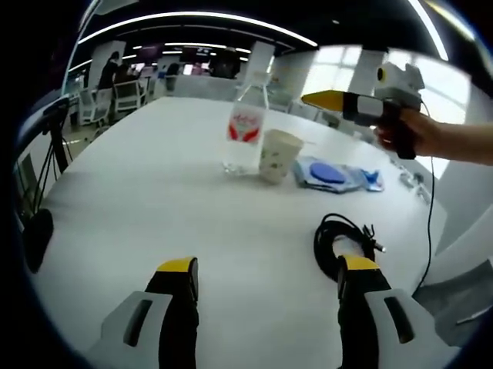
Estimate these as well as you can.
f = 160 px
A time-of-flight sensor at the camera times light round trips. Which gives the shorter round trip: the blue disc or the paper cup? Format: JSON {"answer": "the paper cup"}
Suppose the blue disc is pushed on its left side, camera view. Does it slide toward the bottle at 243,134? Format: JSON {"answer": "no"}
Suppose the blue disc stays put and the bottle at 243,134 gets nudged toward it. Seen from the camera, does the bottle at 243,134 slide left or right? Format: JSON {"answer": "right"}
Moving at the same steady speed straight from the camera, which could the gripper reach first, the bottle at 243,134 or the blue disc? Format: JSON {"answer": "the bottle"}
